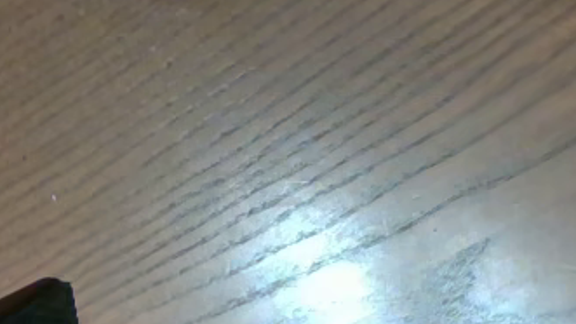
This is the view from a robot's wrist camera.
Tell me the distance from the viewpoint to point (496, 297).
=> Maybe 0.186 metres.
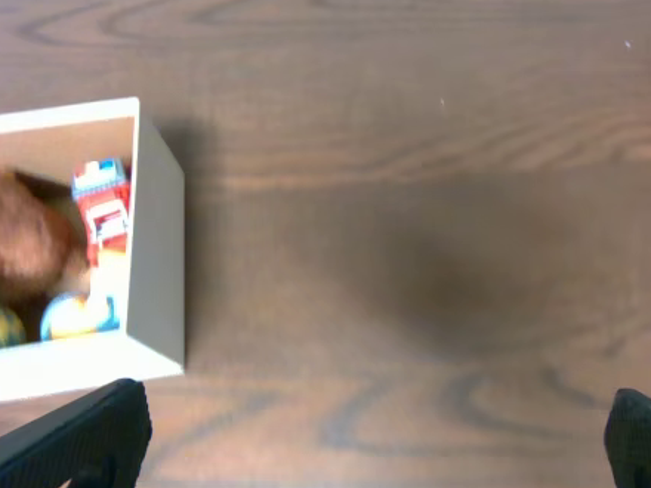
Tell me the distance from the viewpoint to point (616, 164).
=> Maybe 0.425 metres.
